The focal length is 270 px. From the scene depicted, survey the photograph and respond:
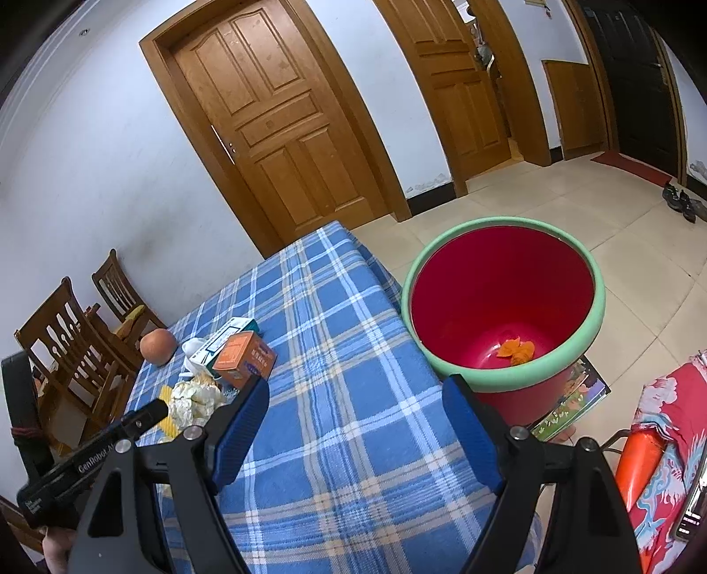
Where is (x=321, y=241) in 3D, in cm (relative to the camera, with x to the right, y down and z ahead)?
(-5.7, -11.6, 46.9)

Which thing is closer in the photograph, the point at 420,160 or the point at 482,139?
the point at 420,160

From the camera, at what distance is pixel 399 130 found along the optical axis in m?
1.328

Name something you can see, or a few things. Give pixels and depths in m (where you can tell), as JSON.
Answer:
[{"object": "book", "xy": [570, 406], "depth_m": 0.326}, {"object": "red patterned cloth", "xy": [663, 442]}, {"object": "red bin", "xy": [504, 305], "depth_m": 0.422}]

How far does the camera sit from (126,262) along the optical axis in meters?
1.429

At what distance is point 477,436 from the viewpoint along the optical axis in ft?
0.253

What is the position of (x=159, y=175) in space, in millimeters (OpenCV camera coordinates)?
(-1191, -807, 1192)

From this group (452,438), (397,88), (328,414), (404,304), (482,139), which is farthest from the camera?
(482,139)

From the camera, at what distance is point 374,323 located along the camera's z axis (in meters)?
0.268

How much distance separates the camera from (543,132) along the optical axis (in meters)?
1.361

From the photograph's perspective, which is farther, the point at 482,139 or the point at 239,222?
the point at 482,139

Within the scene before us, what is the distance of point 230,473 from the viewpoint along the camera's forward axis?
2.69 inches

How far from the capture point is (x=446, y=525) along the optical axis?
0.376ft

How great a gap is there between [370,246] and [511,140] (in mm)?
1806

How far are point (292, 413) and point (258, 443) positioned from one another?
4.5 centimetres

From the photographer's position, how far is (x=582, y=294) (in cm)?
23.4

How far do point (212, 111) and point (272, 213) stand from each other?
0.871 metres

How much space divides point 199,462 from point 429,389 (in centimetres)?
16.5
